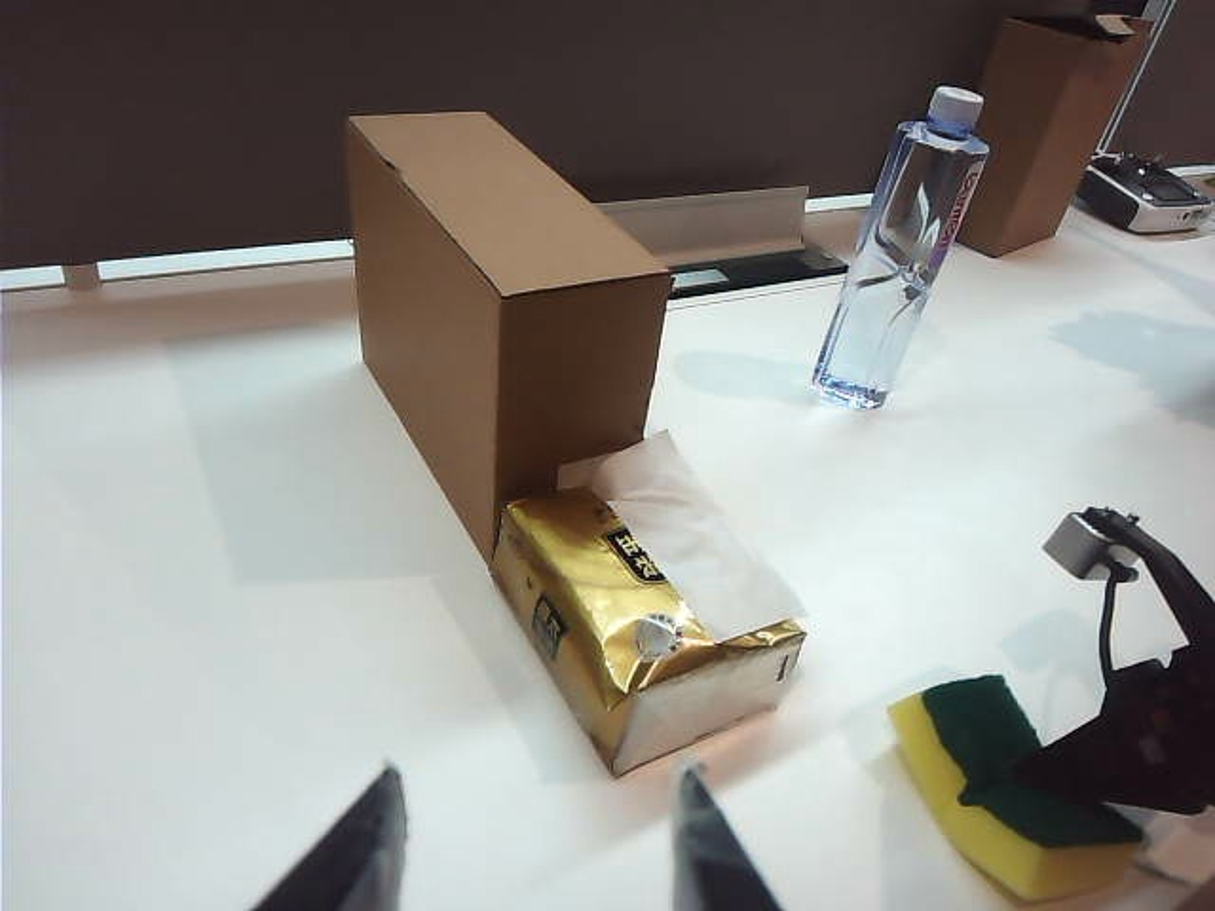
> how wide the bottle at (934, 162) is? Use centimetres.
That'd be about 6 cm.
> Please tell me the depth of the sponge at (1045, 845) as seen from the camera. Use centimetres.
Around 37 cm.
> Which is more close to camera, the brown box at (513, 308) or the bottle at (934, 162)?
The nearer one is the brown box.
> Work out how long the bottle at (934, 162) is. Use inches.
It measures roughly 9 in.
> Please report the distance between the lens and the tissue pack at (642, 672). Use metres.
About 0.37 m.
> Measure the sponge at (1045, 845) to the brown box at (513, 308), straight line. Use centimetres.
Estimated: 33 cm.
